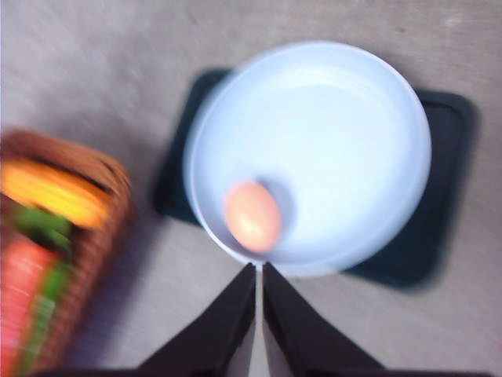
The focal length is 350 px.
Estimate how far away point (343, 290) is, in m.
0.282
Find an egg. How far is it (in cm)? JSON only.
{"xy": [253, 219], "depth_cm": 27.4}
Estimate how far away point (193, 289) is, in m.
0.323
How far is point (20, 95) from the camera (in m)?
0.467
